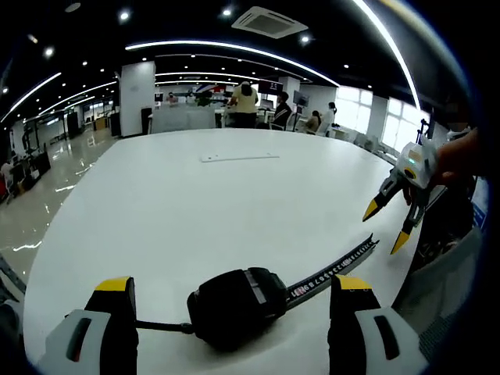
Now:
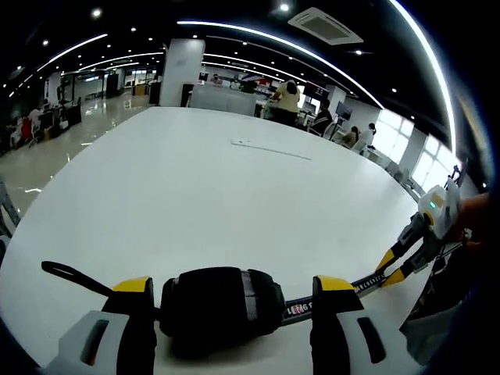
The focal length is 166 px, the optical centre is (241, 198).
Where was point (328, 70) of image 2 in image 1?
[278, 63]
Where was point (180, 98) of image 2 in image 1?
[141, 124]
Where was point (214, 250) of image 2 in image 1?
[214, 262]
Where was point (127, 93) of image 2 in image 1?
[89, 129]
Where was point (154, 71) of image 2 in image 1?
[110, 102]
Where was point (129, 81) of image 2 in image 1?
[88, 117]
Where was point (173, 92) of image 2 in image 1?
[133, 119]
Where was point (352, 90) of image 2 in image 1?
[305, 76]
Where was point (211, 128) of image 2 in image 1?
[179, 150]
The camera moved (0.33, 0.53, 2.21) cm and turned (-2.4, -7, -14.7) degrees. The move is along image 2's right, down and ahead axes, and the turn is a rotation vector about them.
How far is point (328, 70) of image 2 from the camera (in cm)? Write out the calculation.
Same point in image 1: (278, 63)
Lens distortion: too large to triangulate
Depth by eye ≈ 382.3 cm
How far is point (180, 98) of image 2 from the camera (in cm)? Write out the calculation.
Same point in image 1: (141, 124)
Lens distortion: too large to triangulate
Depth by eye ≈ 397.4 cm
